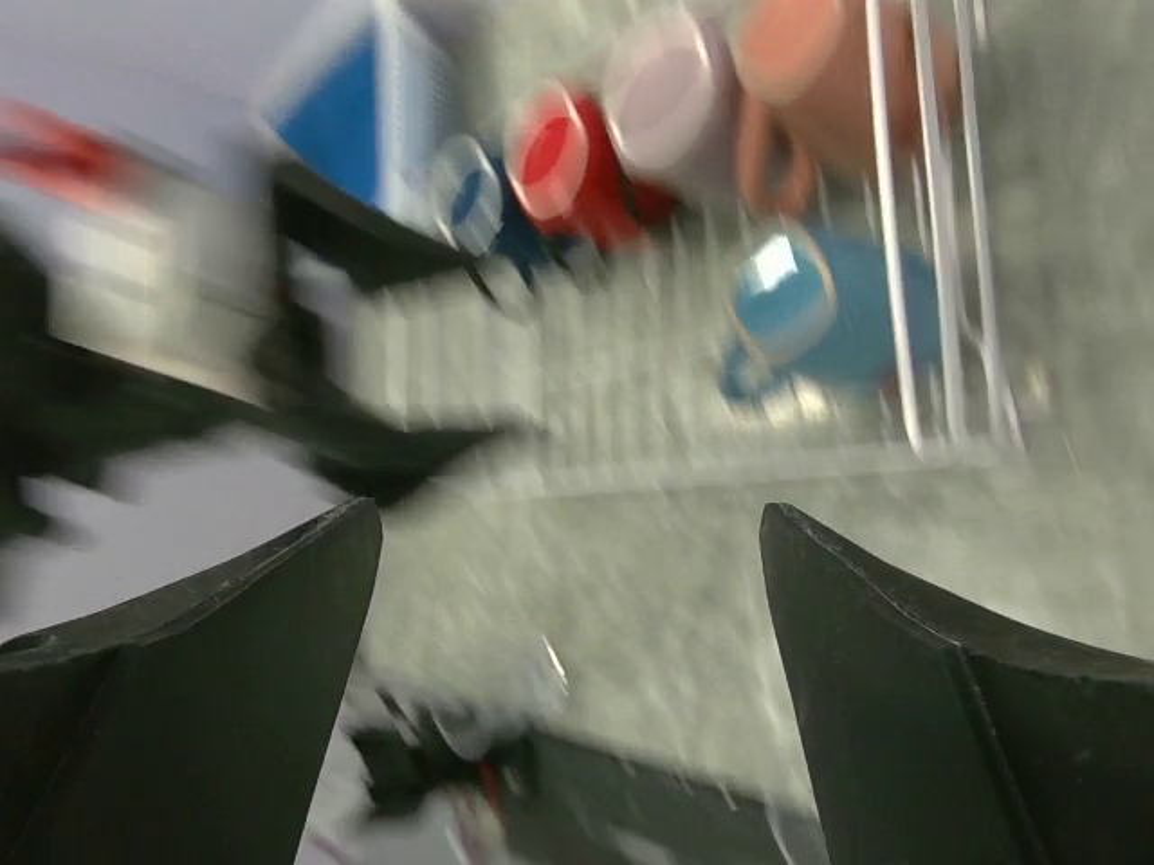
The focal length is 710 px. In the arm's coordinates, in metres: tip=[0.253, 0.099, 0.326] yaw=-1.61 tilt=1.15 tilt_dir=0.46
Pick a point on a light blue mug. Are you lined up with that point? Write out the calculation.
Light blue mug: pixel (812, 298)
Spot straight below the gripper: (1036, 489)
Gap right in the picture ≈ -0.038 m
Gap up in the picture ≈ 0.082 m
Picture right, in the arm's axes = (cos(yaw), sin(yaw)) = (cos(-1.61), sin(-1.61)) = (-0.039, -0.999)
Picture up, in the arm's axes = (-sin(yaw), cos(yaw)) = (0.999, -0.039)
Move = gap right × picture right + gap up × picture up = -0.038 × (-0.039, -0.999) + 0.082 × (0.999, -0.039) = (0.083, 0.035) m
New position = tip + move = (0.253, 0.099) + (0.083, 0.035) = (0.336, 0.134) m
Distance to move = √(0.083² + 0.035²) = 0.090 m
Lined up (within 0.02 m)? 0.090 ≥ 0.02, so no
